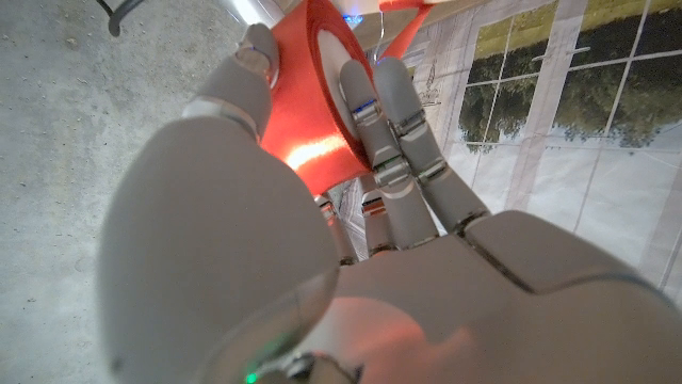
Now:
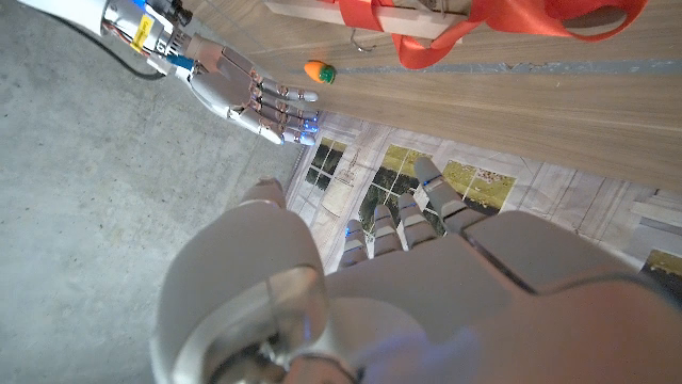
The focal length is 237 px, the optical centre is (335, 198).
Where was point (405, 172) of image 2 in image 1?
[516, 45]
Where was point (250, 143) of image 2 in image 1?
hidden
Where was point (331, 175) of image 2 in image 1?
hidden
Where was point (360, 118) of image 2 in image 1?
[425, 26]
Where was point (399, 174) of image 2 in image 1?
[506, 53]
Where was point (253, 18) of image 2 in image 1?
out of view
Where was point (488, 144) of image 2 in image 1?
out of view
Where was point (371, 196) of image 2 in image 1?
[471, 100]
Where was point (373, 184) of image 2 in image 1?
[469, 85]
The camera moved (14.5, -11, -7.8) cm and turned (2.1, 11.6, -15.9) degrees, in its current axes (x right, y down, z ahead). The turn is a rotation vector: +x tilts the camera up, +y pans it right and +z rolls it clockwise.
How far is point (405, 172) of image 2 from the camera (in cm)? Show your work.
Match in image 1: (516, 45)
Lens distortion: small, but non-square pixels can throw off triangulation
Estimated depth ≈ 66.7 cm
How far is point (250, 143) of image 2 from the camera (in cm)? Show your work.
Match in image 1: hidden, so can't triangulate
Estimated depth ≈ 100.4 cm
